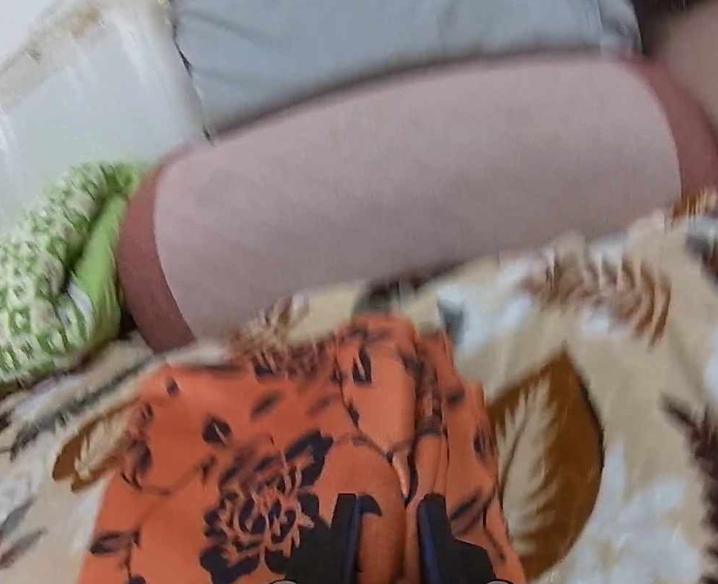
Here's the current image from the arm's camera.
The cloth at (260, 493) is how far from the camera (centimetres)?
roughly 17.3 cm

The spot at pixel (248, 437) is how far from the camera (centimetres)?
roughly 21.4 cm

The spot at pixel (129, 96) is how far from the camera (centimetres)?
roughly 67.7 cm

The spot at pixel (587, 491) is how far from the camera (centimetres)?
roughly 19.4 cm

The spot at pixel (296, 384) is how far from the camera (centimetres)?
roughly 23.7 cm

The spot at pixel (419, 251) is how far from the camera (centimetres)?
roughly 47.2 cm

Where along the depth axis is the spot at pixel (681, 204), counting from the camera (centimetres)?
roughly 43.9 cm

